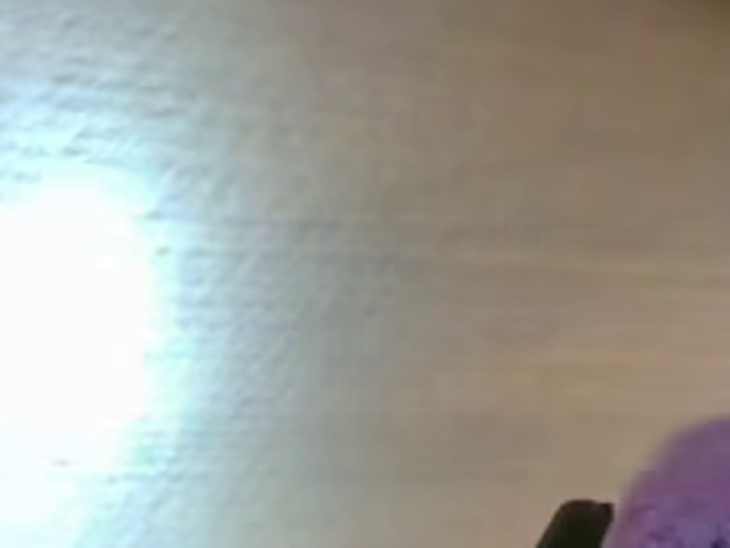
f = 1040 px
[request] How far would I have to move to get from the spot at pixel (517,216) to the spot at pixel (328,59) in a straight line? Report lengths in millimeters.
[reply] Around 38 mm.
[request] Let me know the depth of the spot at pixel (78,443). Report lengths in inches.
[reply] Around 6.4 in.
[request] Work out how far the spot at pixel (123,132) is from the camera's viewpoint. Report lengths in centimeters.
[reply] Around 13.3 cm.
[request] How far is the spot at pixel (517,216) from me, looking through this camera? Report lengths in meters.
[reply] Around 0.152 m.
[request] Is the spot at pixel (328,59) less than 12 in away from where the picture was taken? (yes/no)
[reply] Yes.
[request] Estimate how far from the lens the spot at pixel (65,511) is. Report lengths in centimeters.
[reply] Around 17.0 cm.
